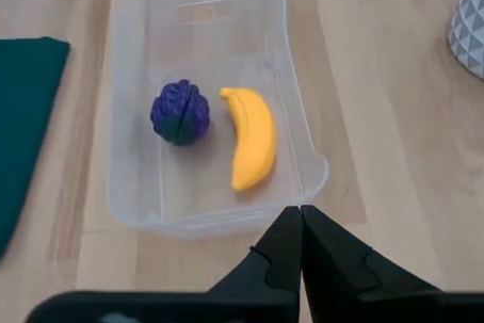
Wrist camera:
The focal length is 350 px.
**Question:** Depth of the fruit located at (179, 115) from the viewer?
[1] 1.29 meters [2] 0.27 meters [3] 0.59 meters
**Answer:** 2

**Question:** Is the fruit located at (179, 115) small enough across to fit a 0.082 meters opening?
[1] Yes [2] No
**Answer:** 1

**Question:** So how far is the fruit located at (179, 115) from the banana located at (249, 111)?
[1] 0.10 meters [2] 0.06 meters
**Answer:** 2

